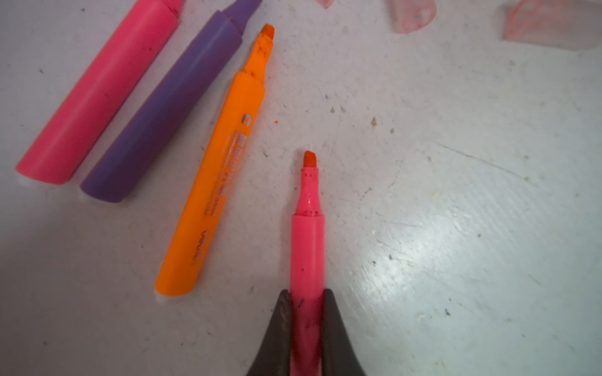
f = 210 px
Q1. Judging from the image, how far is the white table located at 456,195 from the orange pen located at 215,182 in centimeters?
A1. 10.9 centimetres

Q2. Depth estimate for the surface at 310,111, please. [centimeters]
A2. 10.1 centimetres

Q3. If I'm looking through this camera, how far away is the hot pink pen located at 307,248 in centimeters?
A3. 8.8 centimetres

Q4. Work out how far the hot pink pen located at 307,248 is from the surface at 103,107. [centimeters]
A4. 11.1 centimetres

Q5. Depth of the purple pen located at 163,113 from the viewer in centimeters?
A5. 9.3 centimetres

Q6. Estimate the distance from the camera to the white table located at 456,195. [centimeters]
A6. 9.8 centimetres

